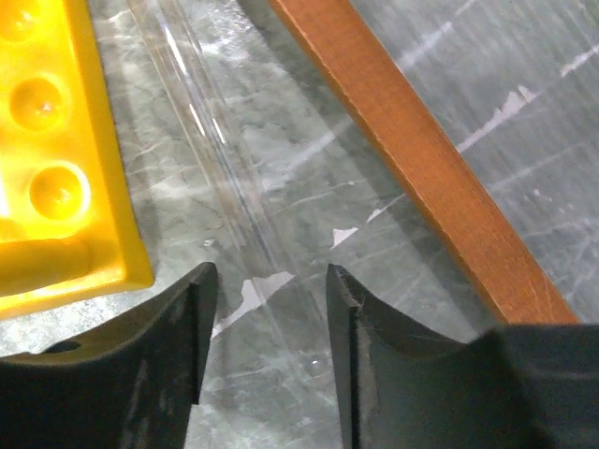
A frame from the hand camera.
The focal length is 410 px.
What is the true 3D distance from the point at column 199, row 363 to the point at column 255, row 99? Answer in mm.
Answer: 97 mm
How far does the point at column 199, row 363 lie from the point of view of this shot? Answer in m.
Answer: 0.131 m
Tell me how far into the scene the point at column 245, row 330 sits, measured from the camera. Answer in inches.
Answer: 6.0 in
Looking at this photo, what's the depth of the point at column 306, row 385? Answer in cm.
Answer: 15.5 cm
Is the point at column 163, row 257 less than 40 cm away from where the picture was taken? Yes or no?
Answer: Yes
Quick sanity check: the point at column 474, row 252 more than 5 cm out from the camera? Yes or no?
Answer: Yes
